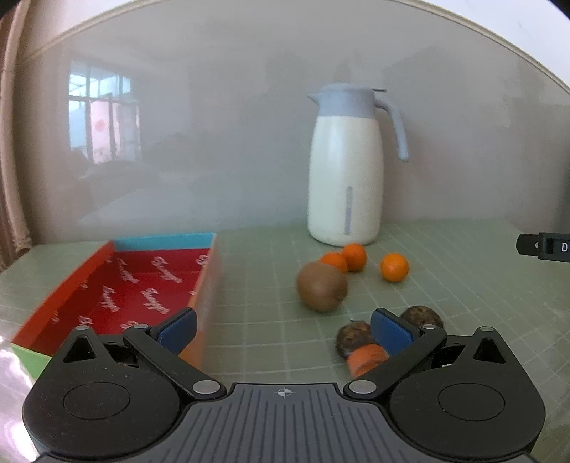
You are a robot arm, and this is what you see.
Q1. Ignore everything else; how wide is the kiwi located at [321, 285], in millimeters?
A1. 57 mm

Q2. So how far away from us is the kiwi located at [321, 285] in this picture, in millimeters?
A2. 270 mm

